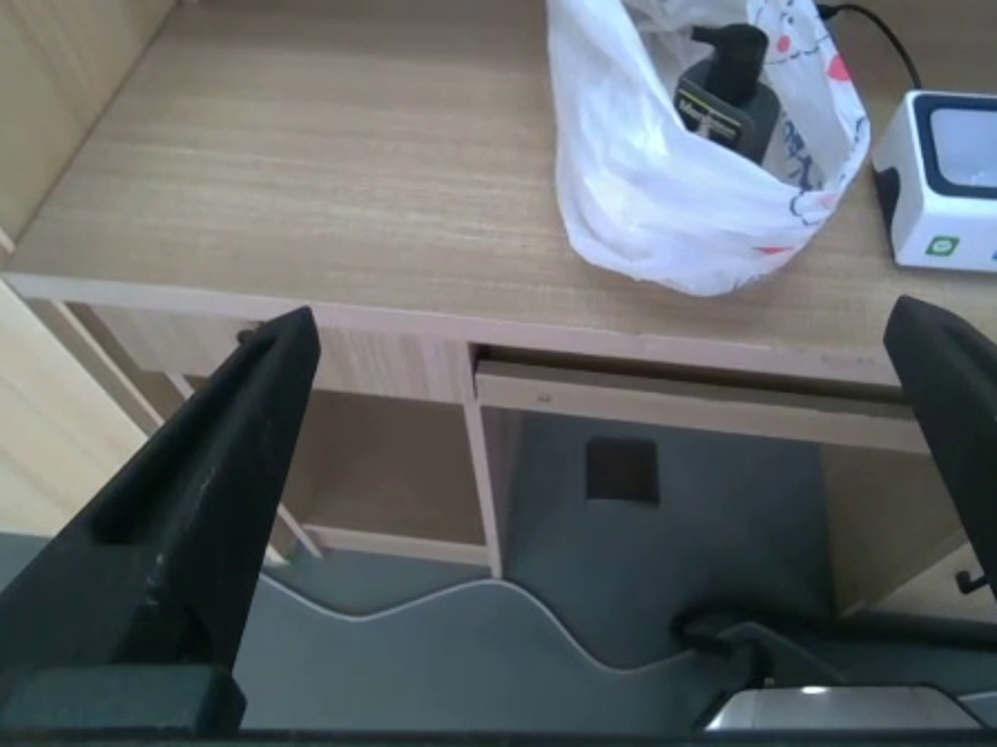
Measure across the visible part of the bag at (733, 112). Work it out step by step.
Real span ≈ 19.2 cm
Edge pixels: (559, 125), (861, 104)
Span in pixels = sqrt((861 - 559)^2 + (125 - 104)^2) = 303 px
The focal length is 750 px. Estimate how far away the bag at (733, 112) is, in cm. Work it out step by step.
Distance = focal length * real span / span in pixels = 750 * 19.2 / 303 = 47.5 cm
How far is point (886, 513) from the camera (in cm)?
92.9
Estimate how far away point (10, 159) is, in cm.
50.4
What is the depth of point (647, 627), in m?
1.062
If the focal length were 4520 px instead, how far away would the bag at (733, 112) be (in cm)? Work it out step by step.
Distance = focal length * real span / span in pixels = 4520 * 19.2 / 303 = 286.4 cm
